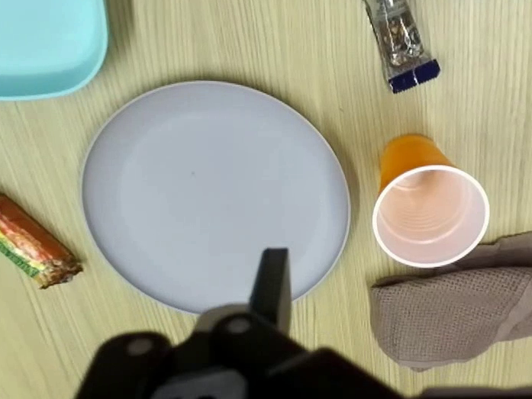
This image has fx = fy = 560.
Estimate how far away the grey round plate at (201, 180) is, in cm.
56.6
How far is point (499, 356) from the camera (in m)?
0.670
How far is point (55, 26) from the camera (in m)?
0.491
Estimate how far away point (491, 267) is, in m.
0.594
